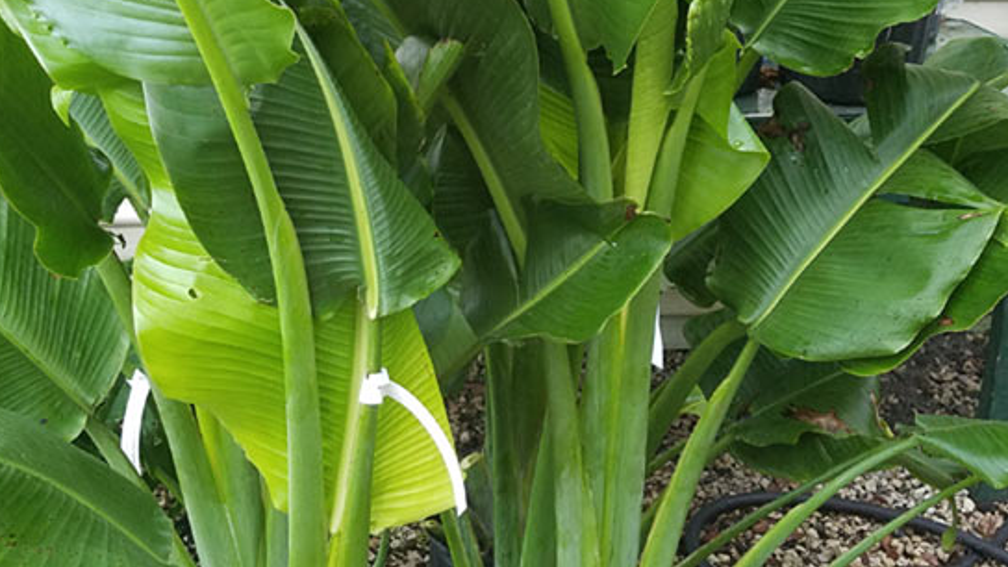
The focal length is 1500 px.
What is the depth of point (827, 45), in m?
1.522
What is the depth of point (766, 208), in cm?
161.0
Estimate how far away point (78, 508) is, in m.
1.315
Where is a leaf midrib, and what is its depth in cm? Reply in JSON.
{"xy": [860, 204], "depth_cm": 156.0}
